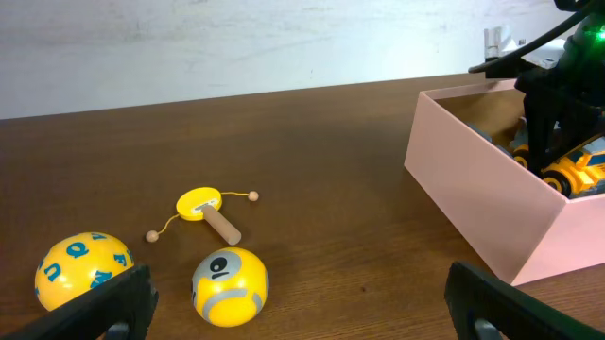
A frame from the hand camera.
If every pixel's x is replaced by the image width minus x, which side of the yellow ball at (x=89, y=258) does the toy vehicle land on, left or right? left
With a gradient filter shading the lower part of the frame, which of the toy vehicle or the yellow ball receives heavier shading? the yellow ball
Picture this frame reflected across its vertical center line. On which side of the toy vehicle, right or left, does the yellow ball land? right
If the photo is cropped starting at the lower edge, would the toy vehicle be removed before the yellow ball? no
